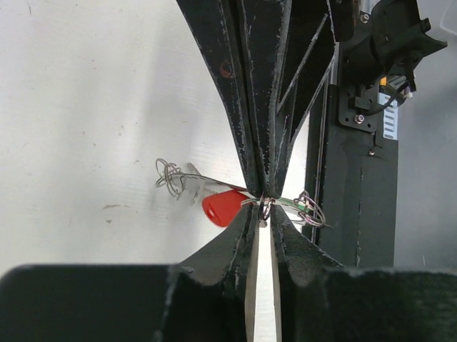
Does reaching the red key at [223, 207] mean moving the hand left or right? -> Left.
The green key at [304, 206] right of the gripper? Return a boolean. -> True
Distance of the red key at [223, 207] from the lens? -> 37.7 cm.
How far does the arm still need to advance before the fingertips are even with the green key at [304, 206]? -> 15.4 cm.
